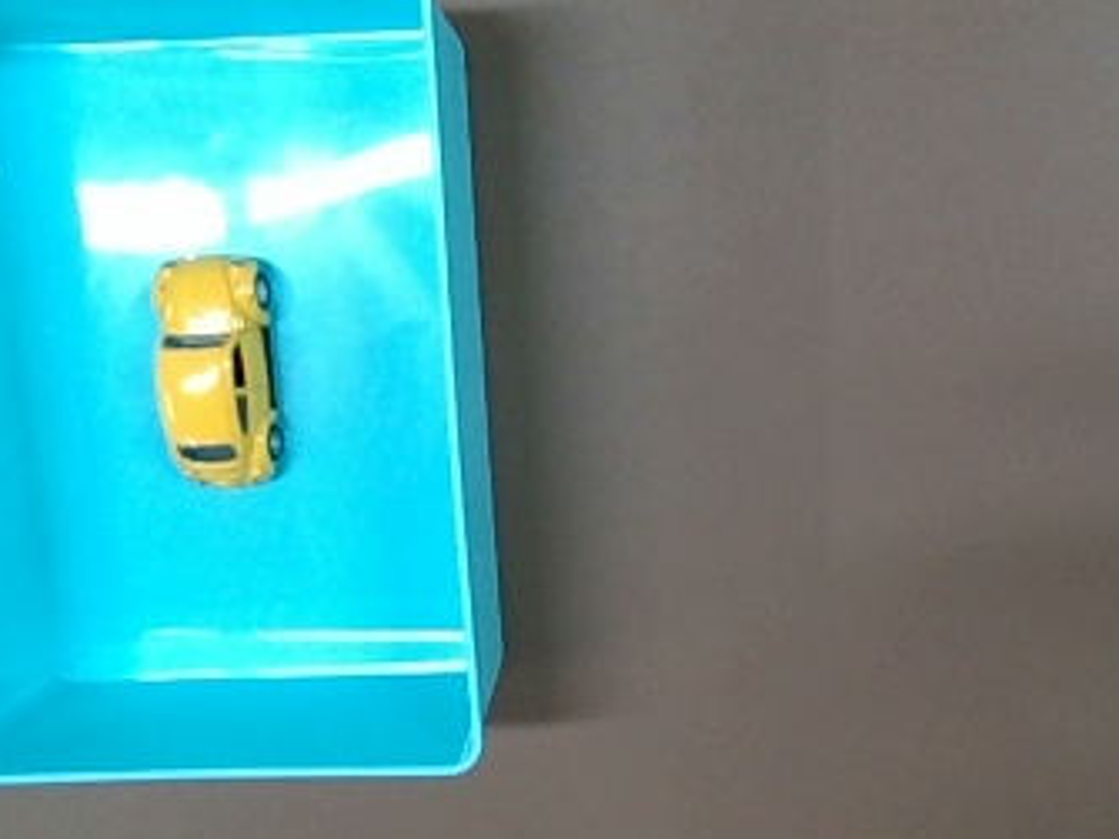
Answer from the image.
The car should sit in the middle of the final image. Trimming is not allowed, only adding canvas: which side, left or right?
Left.
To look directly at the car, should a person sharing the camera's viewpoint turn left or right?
Left.
